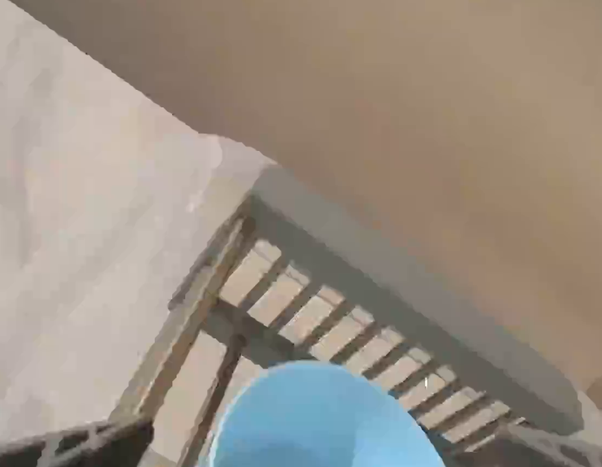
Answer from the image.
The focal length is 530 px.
Along the camera's viewing axis, the spot at pixel (332, 176) is 0.944m out.
Between the spot at pixel (119, 246) and the spot at pixel (458, 61), the object deeper in the scene is the spot at pixel (458, 61).
From where the picture was taken, the spot at pixel (594, 134) is about 0.820m away.
The estimated depth of the spot at pixel (254, 82) from the camera is 0.867m.
The spot at pixel (528, 350) is at a depth of 0.292m.
